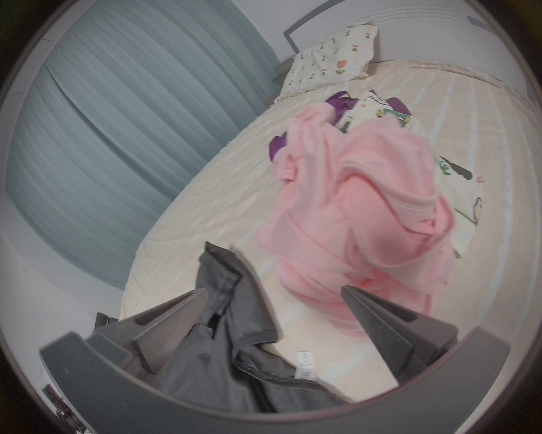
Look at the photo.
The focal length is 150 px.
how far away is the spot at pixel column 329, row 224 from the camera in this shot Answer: 101 millimeters.
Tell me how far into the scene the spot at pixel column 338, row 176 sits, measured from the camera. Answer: 103 millimeters.
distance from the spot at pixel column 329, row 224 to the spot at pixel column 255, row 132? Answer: 742 millimeters.
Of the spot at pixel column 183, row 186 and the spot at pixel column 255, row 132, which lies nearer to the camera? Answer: The spot at pixel column 255, row 132.
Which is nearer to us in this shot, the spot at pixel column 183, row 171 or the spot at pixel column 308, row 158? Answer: The spot at pixel column 308, row 158.
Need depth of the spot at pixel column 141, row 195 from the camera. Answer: 1074 millimeters.
